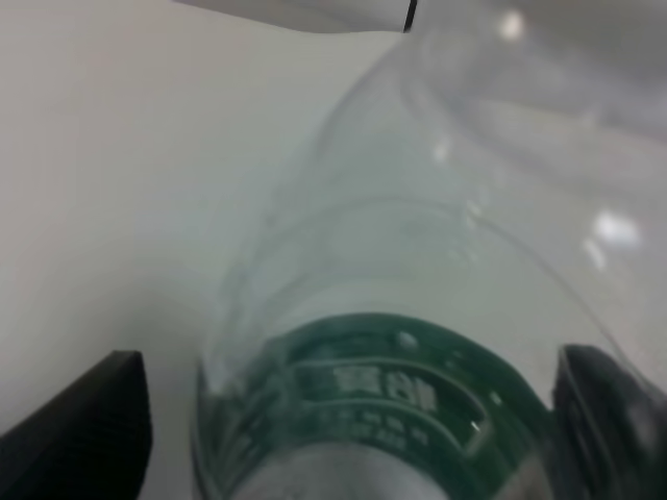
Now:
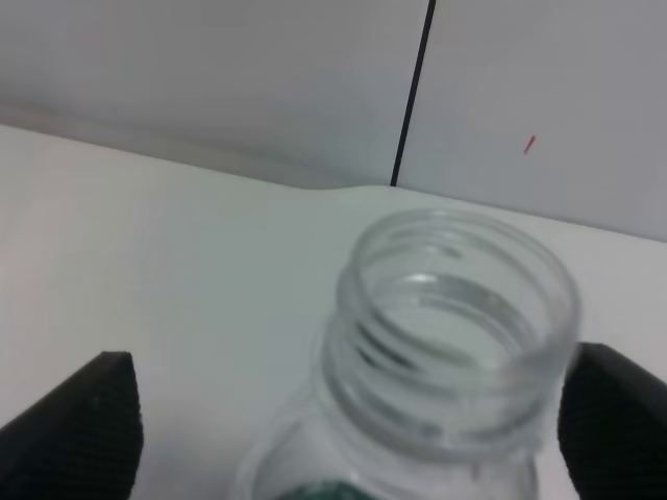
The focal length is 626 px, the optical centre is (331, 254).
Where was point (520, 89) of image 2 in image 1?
out of view
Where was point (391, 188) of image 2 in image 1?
[402, 34]
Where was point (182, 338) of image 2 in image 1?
[160, 187]
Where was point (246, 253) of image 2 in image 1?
[235, 100]
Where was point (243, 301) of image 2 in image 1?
[232, 151]
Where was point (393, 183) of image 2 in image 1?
[406, 30]
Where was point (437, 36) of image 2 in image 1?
out of view
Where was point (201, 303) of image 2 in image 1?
[182, 151]
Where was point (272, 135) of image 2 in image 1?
out of view
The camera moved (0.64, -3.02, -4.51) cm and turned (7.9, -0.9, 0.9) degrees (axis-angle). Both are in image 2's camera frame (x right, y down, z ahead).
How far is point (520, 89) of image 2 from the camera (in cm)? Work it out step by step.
Same point in image 1: out of view, so can't triangulate
Depth ≈ 36.0 cm
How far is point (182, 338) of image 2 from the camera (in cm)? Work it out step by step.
Same point in image 1: (160, 187)
Lens distortion: small
Without the rotation = (160, 187) rotated by (-7.9, 0.9, -0.9) degrees = (171, 276)
Disparity in y = 276 - 338 = -62 px
Pixels from centre = 276 - 254 = 22 px
Depth = (focal length * move down - pixels from centre * move ahead) / disparity = (626 * (-3.02) - 22 * (-4.51)) / (-62) = (-1890.52 - (-99.22)) / (-62) = -1791.3 / (-62) = 28.9 cm
